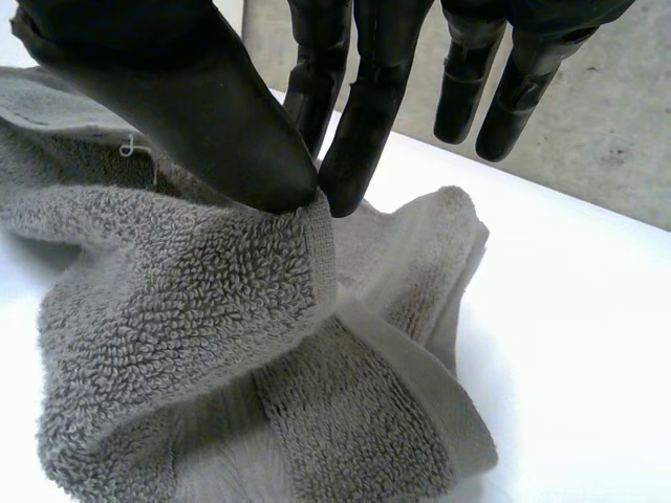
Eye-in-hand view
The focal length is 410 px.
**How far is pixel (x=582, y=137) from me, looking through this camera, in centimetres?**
58.2 centimetres

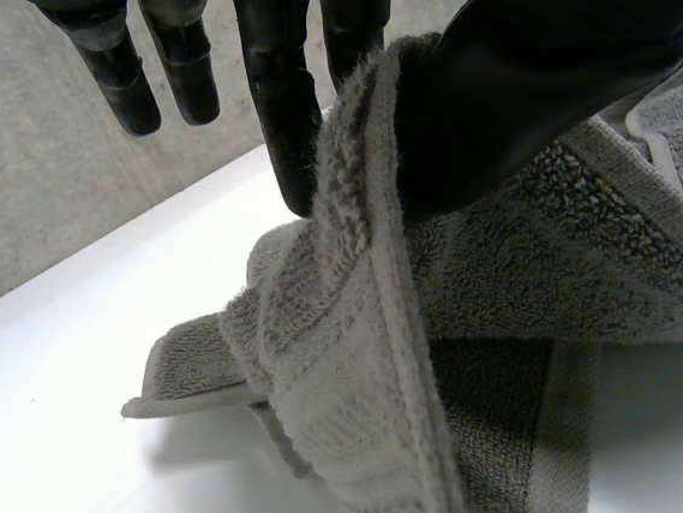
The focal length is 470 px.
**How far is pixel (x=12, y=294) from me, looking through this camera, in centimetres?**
61.7 centimetres

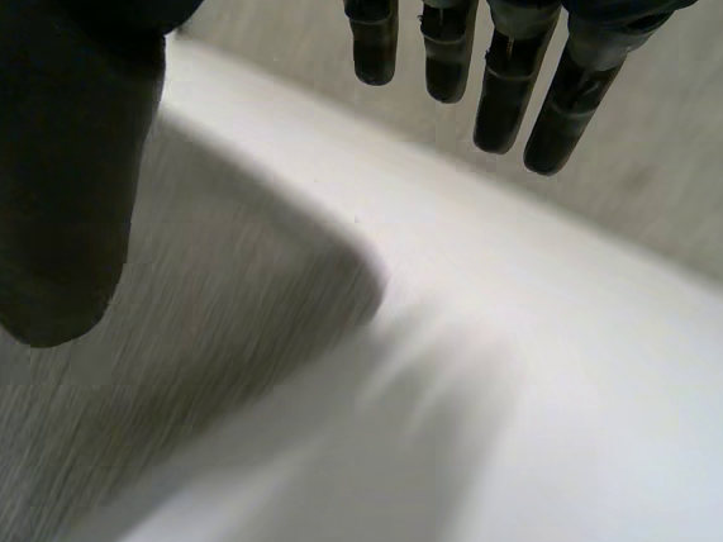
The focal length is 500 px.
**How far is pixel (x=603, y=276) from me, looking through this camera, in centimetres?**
50.0 centimetres

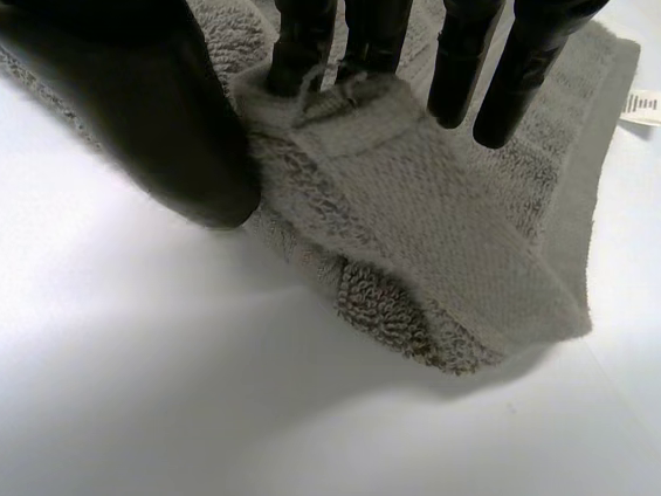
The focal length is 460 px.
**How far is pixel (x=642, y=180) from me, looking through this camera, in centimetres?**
30.7 centimetres

